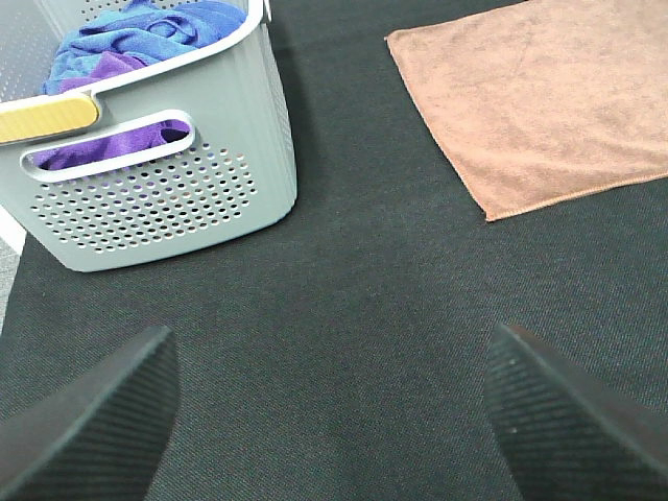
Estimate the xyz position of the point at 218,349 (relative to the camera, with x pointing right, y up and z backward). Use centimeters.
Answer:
(-9.0, -9.7, -41.2)

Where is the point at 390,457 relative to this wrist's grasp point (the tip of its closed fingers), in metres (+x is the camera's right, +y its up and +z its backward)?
(0.039, -0.120, -0.221)

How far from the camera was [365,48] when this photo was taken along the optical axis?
25.77 inches

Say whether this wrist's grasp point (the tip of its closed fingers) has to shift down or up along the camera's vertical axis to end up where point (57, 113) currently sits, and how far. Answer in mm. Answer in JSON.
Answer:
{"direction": "up", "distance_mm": 105}

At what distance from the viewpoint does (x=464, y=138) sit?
1.715ft

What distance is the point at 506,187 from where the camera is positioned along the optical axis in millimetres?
472

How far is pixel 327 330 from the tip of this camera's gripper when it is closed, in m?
0.29

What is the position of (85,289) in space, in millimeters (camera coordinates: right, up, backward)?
(-224, -56, -472)

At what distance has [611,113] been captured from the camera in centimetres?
51.3

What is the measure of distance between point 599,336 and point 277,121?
293mm

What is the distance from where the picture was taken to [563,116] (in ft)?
1.71

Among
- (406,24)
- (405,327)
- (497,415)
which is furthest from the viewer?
(406,24)

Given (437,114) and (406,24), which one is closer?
(437,114)

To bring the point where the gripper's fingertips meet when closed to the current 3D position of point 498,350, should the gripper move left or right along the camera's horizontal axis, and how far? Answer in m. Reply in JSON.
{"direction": "right", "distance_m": 0.037}

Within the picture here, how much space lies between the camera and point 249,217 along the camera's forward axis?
1.505ft

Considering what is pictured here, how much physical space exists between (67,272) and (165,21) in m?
0.30

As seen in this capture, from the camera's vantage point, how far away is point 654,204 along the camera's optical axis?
43.8 centimetres

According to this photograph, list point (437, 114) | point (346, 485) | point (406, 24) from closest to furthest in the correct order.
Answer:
1. point (346, 485)
2. point (437, 114)
3. point (406, 24)

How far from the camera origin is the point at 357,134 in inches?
21.79

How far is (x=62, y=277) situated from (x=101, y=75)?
0.20 m

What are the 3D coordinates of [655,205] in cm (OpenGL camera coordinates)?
(27.2, 1.9, -43.7)

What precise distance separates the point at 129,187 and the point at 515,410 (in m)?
0.36

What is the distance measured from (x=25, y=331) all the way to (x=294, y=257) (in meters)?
0.24

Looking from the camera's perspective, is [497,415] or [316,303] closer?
[497,415]

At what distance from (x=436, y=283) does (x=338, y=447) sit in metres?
0.15

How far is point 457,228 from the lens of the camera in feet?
1.49

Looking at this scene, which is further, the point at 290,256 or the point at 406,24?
the point at 406,24
